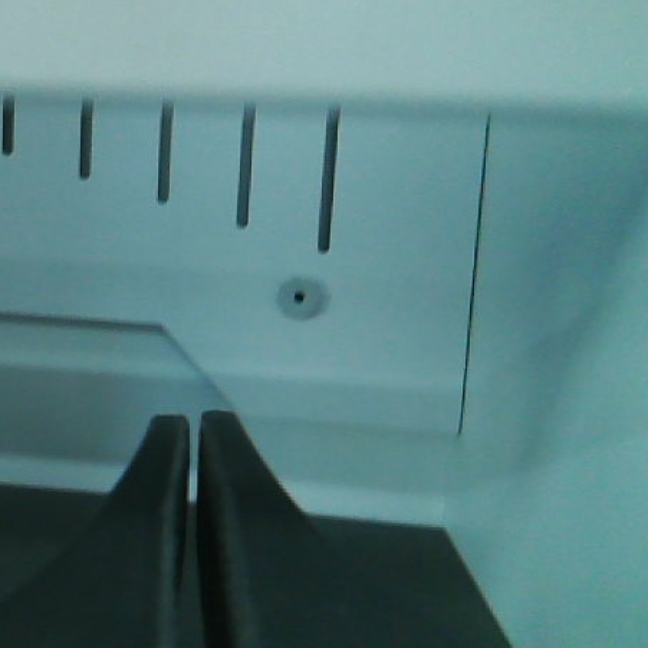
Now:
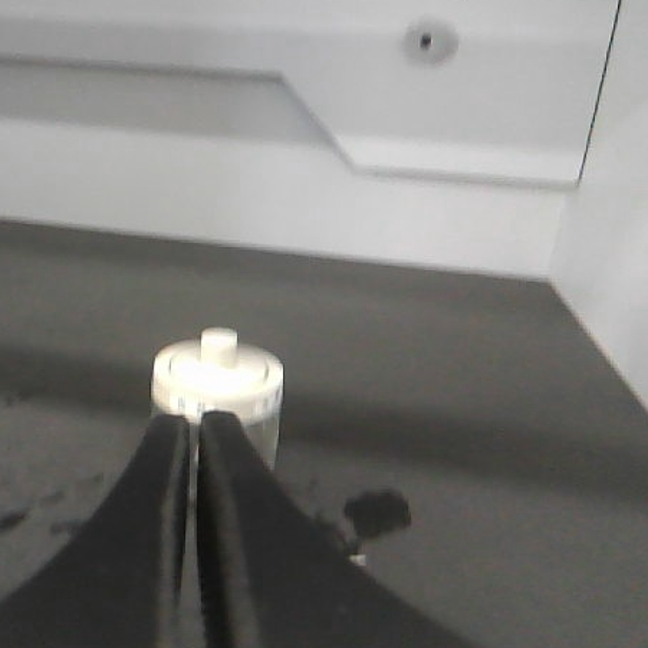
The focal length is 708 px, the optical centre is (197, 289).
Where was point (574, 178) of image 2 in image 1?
[454, 429]
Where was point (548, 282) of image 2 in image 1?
[443, 531]
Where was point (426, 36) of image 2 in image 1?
[299, 292]
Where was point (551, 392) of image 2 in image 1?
out of view
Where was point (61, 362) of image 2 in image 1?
out of view
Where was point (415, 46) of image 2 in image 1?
[290, 300]
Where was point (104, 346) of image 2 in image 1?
out of view
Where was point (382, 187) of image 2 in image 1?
[270, 434]
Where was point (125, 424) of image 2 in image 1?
out of view
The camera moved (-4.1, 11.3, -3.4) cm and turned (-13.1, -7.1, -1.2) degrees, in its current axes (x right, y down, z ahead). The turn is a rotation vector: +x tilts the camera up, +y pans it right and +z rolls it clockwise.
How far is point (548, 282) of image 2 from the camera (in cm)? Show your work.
Same point in image 1: (443, 531)
Lens distortion: small
Without the rotation = (443, 531) rotated by (13.1, 7.1, 1.2) degrees = (527, 374)
Shift in y = 374 - 282 = 92 px
Pixels from centre = 374 - 289 = 85 px
Depth = (focal length * move down - pixels from centre * move ahead) / shift = (708 * 11.3 - 85 * (-3.4)) / 92 = (8000.4 - (-289)) / 92 = 8289.4 / 92 = 90.1 cm
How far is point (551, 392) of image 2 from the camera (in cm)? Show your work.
Same point in image 1: out of view, so can't triangulate
Estimated depth ~ 61.9 cm
